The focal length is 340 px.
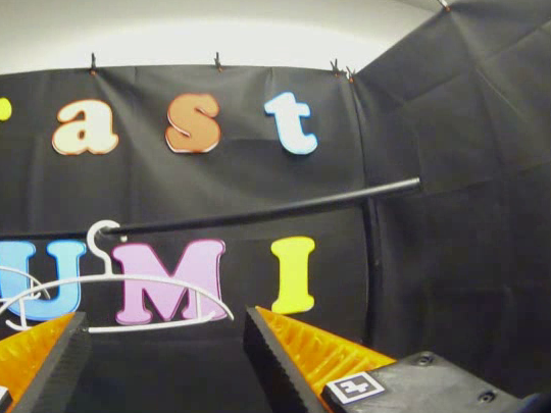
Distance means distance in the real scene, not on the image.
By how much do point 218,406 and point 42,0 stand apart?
8.426ft

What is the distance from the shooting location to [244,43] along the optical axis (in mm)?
1629

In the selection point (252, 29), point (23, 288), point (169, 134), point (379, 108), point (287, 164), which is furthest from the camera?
point (252, 29)

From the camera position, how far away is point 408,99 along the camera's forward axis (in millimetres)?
1136

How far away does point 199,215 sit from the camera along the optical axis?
0.980 metres

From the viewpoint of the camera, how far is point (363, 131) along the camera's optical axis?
1.286 m

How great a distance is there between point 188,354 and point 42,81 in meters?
1.179

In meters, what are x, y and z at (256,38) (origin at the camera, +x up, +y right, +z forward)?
(1.088, -0.043, 1.669)

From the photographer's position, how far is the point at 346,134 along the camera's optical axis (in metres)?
1.258

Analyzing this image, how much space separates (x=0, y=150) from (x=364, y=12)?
2676 millimetres

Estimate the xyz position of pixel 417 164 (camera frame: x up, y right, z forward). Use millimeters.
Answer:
(143, 526, 1090)

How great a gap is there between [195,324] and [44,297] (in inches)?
18.03

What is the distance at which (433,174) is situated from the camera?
40.55 inches

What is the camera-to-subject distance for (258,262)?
1.004 meters

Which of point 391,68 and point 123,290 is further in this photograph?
point 391,68

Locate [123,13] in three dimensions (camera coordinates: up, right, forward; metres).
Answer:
(1.273, -0.792, 1.426)

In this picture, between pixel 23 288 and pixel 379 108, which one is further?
pixel 379 108

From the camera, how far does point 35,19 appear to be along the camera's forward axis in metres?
1.207

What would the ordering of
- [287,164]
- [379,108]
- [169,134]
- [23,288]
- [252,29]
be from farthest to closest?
1. [252,29]
2. [379,108]
3. [287,164]
4. [169,134]
5. [23,288]

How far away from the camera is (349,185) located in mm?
1196

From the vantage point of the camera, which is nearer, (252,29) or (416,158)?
(416,158)

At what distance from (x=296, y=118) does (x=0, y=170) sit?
1068 millimetres

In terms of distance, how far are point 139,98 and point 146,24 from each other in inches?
34.72
